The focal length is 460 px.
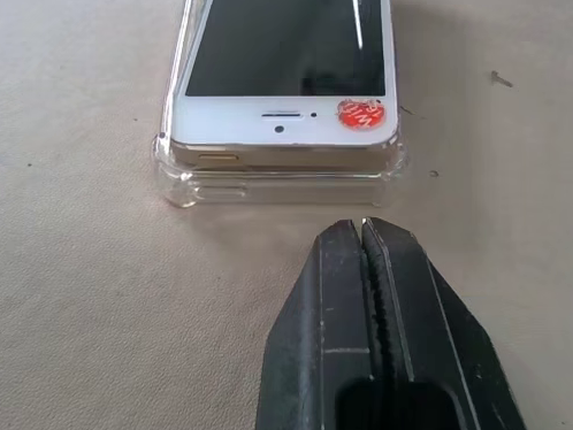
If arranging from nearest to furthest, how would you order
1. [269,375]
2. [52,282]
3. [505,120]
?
1. [269,375]
2. [52,282]
3. [505,120]

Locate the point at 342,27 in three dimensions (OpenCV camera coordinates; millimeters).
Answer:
(15, -52, 123)

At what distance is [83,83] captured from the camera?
13.6 cm

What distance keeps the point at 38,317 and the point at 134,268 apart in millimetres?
20

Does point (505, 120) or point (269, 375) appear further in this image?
point (505, 120)

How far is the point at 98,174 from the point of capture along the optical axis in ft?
0.390

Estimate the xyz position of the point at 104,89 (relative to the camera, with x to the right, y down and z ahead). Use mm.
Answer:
(-53, -37, 135)

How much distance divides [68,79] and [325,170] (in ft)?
0.277

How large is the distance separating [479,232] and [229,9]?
0.092m

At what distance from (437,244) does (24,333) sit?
0.088 metres

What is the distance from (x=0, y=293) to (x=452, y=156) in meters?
0.111

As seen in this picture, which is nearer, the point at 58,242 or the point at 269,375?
the point at 269,375

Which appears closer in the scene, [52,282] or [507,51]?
[52,282]

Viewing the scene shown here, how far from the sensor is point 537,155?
0.114 meters

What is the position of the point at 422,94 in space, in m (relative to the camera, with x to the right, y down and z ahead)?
(0.040, -0.035, 0.130)

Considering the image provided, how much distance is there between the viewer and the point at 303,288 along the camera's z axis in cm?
7.8

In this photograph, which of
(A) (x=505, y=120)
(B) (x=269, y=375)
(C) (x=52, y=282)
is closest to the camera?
(B) (x=269, y=375)

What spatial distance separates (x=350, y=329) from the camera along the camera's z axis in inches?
2.45

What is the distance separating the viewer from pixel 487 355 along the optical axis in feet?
0.196

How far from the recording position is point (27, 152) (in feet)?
0.403

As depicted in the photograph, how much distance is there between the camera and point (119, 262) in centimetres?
10.2

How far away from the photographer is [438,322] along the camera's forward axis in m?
0.063

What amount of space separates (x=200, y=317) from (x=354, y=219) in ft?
0.139
